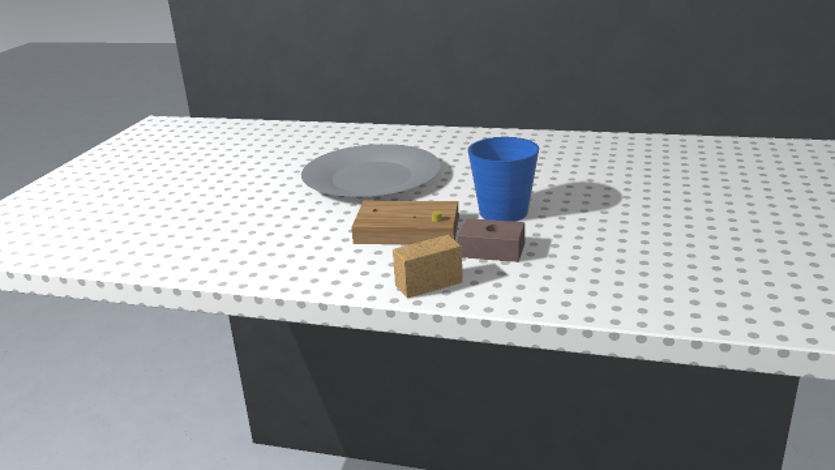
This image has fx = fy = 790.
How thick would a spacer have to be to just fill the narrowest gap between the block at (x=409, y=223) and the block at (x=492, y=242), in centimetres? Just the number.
1.1

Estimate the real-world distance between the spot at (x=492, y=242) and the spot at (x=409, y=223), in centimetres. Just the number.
10.4

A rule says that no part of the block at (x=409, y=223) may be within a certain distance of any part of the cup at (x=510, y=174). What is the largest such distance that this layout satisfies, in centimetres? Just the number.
2.2

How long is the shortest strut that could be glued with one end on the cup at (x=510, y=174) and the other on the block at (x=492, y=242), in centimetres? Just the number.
4.3

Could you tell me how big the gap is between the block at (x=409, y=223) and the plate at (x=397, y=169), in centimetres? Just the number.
2.7

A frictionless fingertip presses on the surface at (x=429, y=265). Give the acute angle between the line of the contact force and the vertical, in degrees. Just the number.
90

